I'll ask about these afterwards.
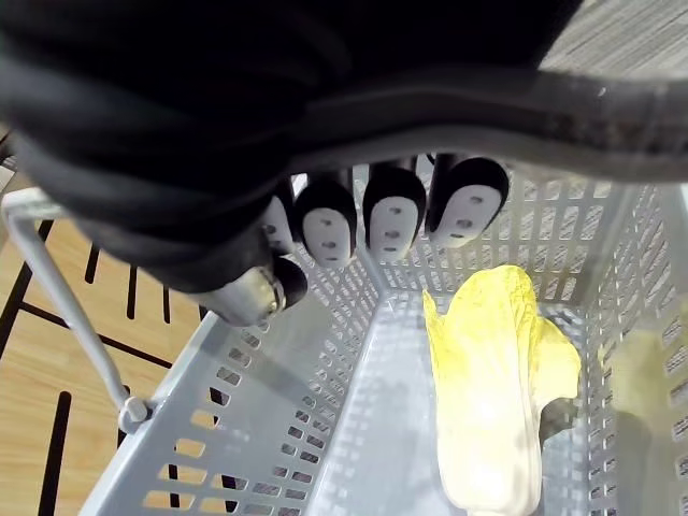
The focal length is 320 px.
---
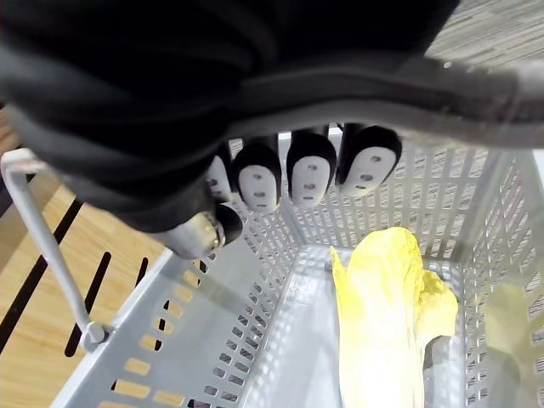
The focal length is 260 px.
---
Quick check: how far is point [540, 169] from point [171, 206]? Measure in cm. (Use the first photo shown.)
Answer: 7.1cm
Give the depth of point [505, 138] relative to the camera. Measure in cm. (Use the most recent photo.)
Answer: 6.0cm
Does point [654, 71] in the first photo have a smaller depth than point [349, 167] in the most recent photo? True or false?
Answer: false
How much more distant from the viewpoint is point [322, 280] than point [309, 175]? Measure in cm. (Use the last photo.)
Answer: 25.3cm
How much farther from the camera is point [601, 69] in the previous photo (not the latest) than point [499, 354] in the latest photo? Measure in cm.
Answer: 39.2cm
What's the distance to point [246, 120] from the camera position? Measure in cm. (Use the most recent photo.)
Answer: 6.4cm
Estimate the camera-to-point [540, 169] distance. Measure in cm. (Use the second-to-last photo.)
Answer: 6.6cm
